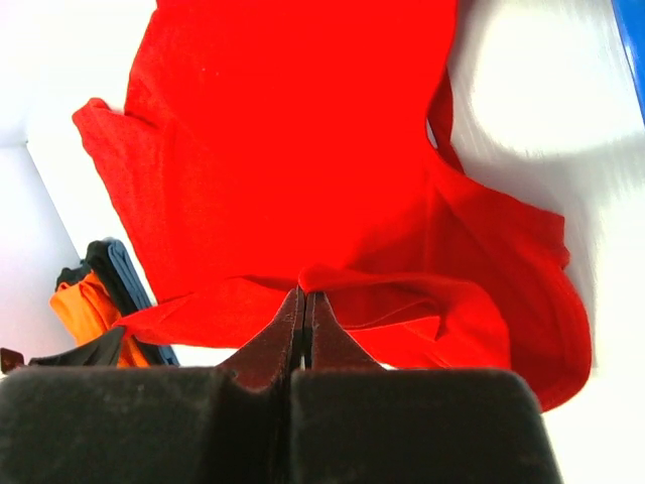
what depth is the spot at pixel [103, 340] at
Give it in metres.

0.551 m.

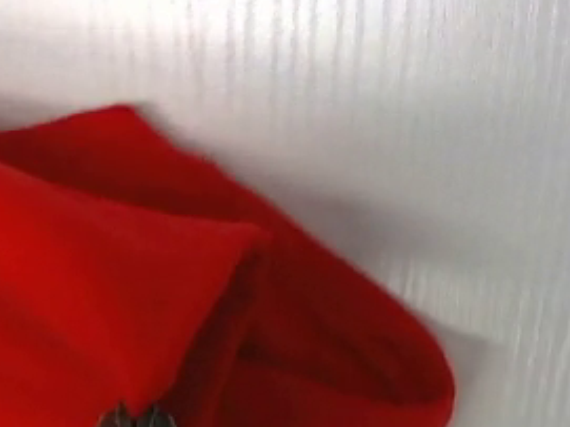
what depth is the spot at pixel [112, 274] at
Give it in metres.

0.158 m.

